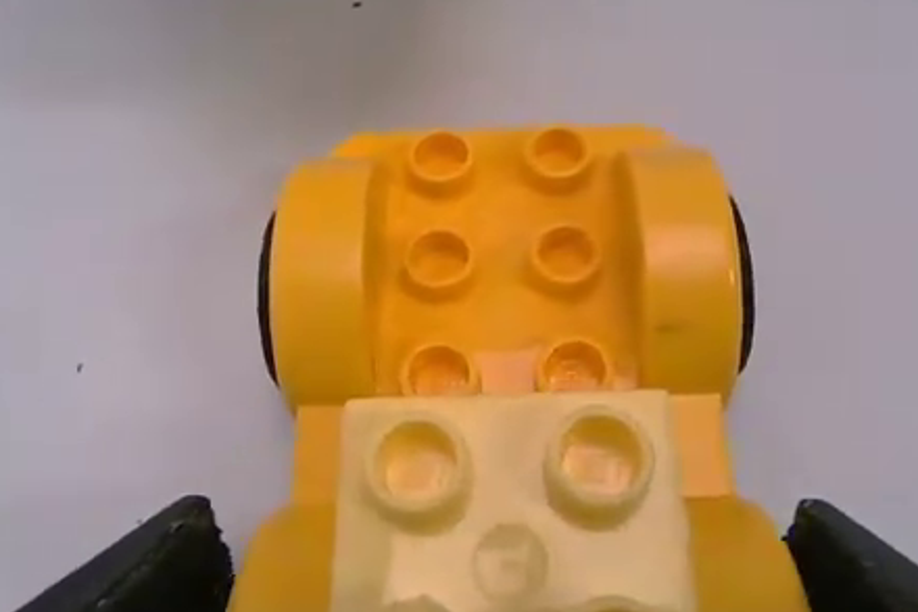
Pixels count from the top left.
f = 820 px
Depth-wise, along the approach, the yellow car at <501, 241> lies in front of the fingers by 2.4 cm.
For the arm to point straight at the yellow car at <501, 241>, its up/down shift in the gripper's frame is 2.8 cm up.
